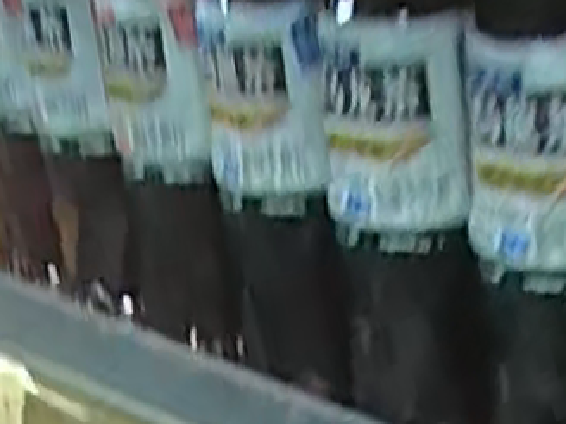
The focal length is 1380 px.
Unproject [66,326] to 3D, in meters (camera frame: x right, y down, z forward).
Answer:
(-0.098, 0.052, 0.638)

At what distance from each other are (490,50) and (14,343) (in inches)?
13.39

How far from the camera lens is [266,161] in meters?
0.507

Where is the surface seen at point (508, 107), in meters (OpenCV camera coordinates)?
(0.067, -0.031, 0.406)

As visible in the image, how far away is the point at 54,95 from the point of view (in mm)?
616

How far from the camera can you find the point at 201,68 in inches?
21.10

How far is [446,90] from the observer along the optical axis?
0.432 metres

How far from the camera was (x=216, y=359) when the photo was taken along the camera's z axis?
22.03 inches

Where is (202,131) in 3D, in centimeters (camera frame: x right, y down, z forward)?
(-3.1, -3.1, 54.7)

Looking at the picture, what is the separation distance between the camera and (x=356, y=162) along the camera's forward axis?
0.456 meters

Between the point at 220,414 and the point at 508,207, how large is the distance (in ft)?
0.645

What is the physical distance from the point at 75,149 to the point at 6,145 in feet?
0.218

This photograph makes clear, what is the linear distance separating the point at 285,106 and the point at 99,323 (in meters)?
0.176

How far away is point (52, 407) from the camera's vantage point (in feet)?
2.131

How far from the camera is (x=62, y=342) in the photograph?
643mm

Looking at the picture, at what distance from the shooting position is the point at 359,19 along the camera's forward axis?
447 millimetres
